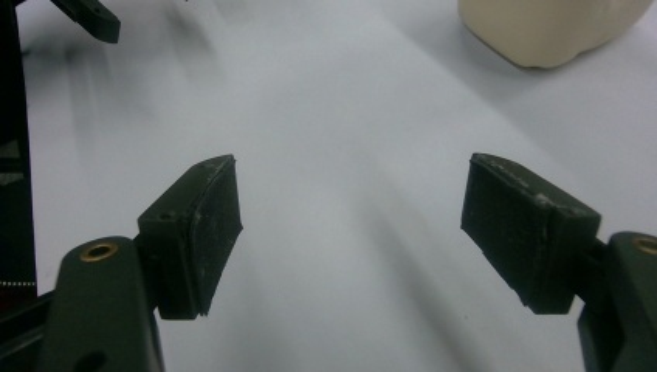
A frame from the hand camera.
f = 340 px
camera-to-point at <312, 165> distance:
19.7 centimetres
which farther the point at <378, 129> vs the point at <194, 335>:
The point at <378, 129>
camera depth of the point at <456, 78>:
20.6 centimetres
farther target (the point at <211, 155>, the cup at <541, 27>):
The point at <211, 155>
